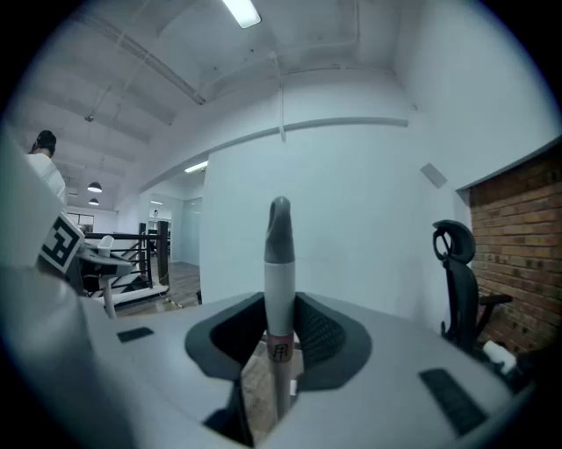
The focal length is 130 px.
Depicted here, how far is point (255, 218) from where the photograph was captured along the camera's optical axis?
3.900 feet

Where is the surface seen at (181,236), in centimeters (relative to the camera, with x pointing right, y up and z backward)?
(-358.2, -36.2, -403.2)

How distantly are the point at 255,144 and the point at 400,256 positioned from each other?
66.11 inches

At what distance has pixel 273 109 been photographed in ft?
3.85

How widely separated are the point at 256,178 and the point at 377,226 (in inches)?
44.01

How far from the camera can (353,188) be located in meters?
0.95

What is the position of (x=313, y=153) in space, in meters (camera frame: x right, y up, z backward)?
(0.269, 0.647, -1.070)

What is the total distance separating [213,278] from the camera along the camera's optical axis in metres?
1.29

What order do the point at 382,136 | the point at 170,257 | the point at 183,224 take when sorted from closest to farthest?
the point at 382,136 → the point at 170,257 → the point at 183,224

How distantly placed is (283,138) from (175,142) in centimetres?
212.6

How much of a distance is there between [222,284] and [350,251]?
1.26 meters

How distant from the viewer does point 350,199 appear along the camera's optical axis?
3.137ft

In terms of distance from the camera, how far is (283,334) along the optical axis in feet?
0.30

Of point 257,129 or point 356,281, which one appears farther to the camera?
point 257,129

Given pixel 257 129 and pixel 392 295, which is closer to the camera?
pixel 392 295

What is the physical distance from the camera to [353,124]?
38.29 inches

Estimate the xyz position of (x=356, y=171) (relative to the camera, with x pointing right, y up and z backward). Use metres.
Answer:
(0.603, 0.445, -0.951)

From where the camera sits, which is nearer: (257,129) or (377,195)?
(377,195)

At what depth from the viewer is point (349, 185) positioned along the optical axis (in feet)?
3.16

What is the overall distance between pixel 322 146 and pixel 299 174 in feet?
1.09

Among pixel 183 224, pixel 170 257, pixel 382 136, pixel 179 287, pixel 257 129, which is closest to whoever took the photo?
pixel 382 136

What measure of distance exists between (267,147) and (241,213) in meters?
0.71

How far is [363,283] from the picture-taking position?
879mm
